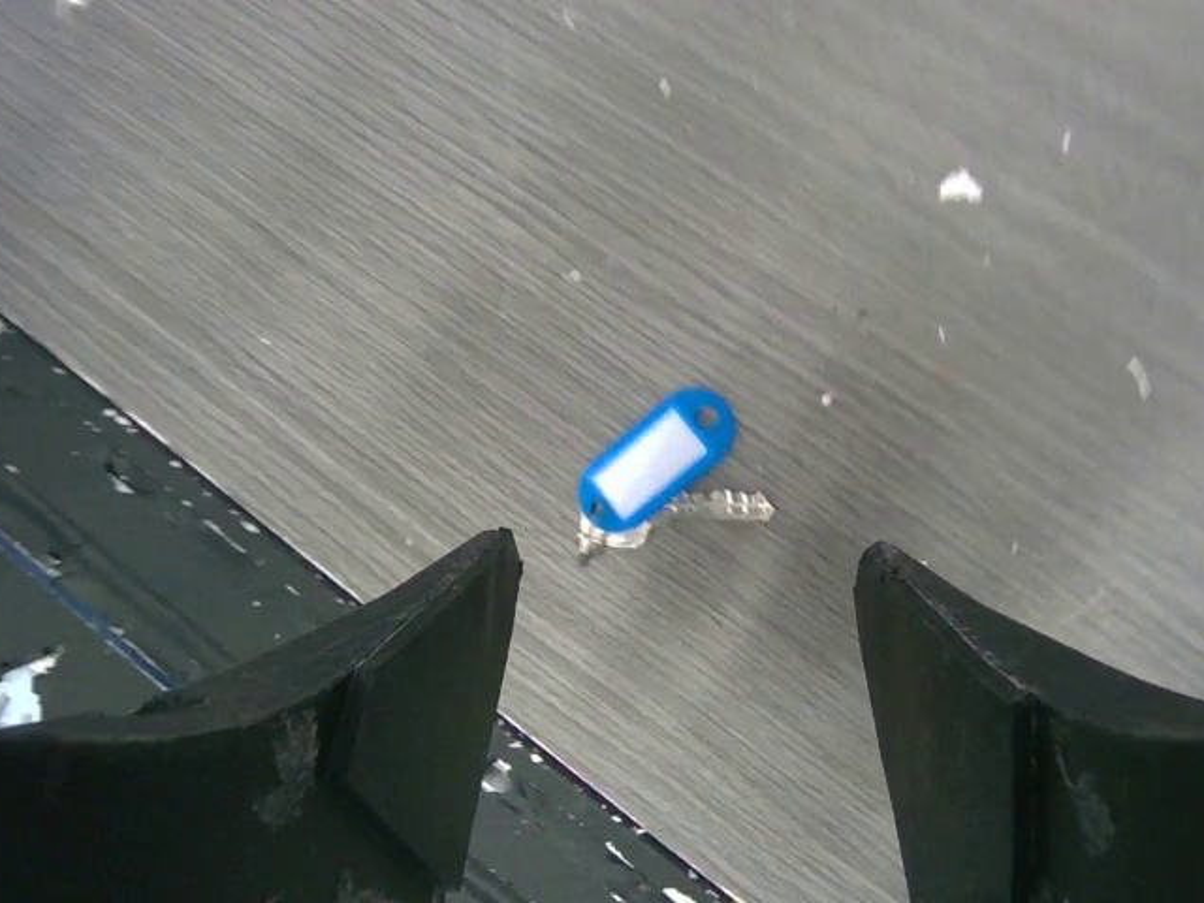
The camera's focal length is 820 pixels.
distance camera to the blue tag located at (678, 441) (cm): 22.0
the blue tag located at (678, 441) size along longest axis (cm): 5.0
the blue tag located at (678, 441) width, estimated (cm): 2.2
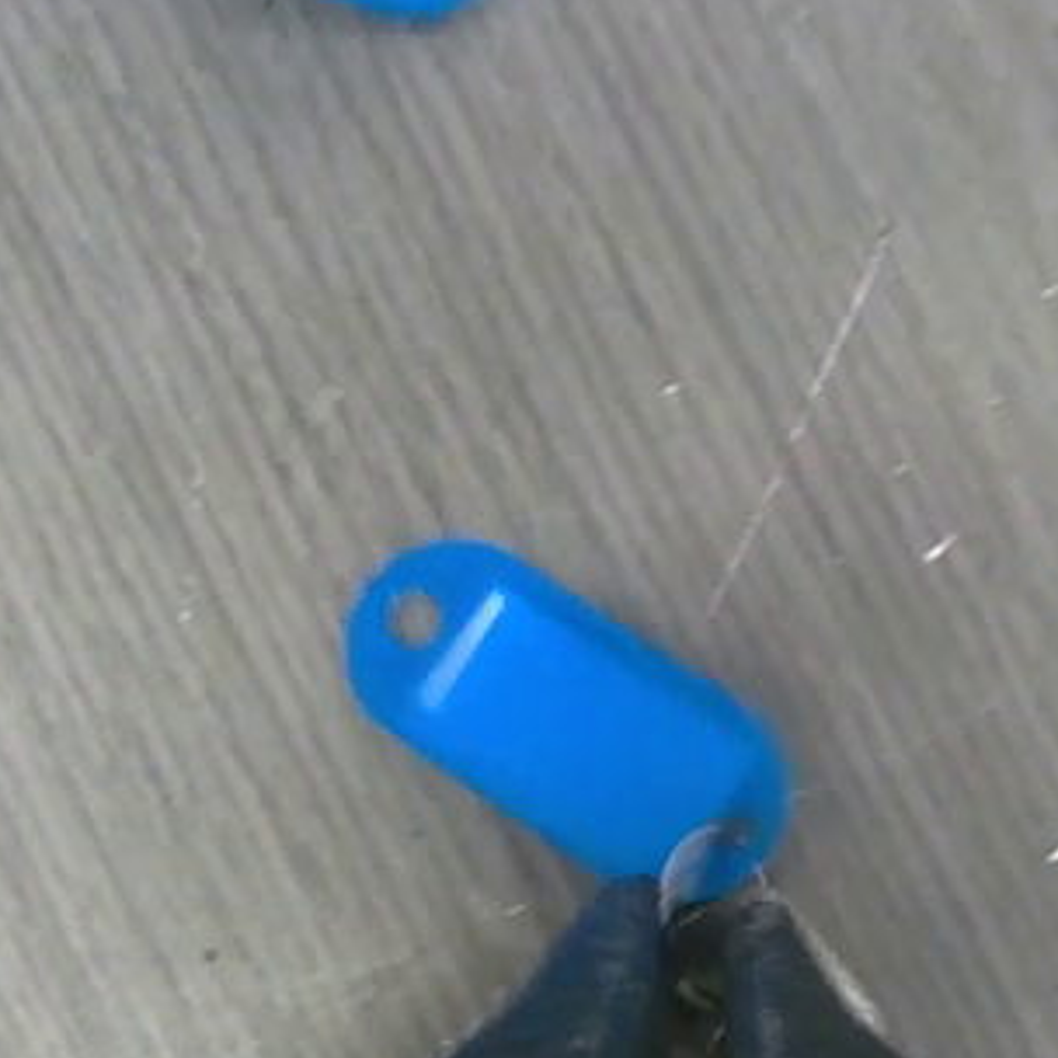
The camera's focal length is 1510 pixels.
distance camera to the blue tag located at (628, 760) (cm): 14.5
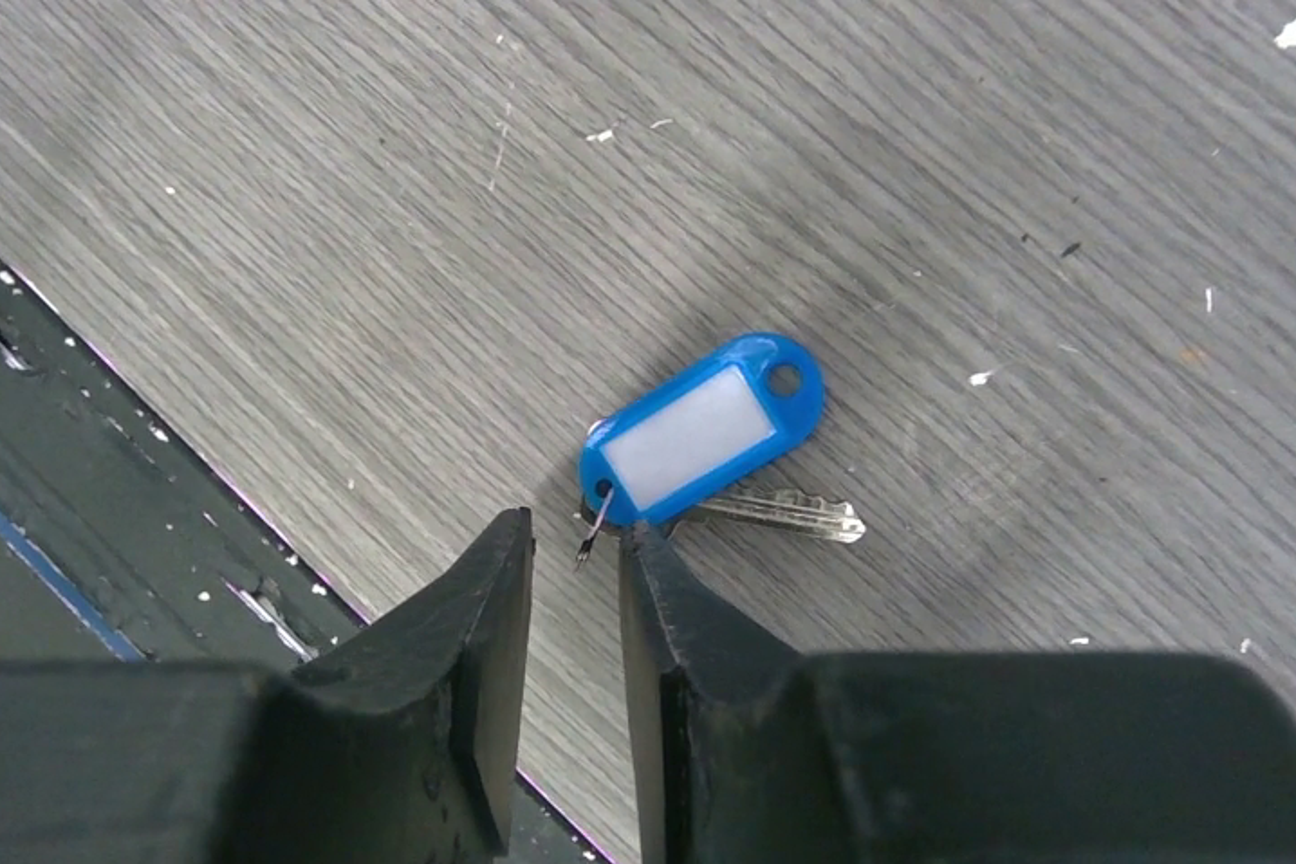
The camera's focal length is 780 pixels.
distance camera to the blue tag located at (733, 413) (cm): 14.1
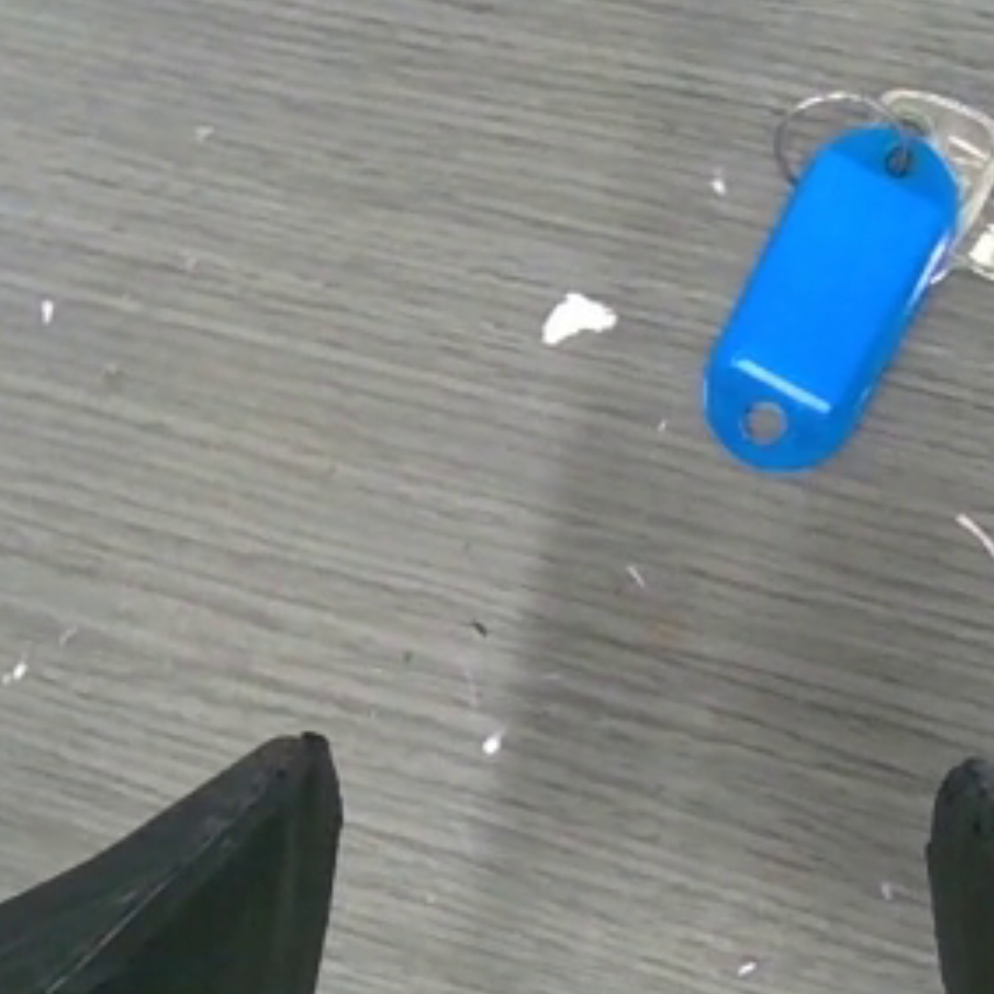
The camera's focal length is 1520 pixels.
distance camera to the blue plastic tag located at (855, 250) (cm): 20.4
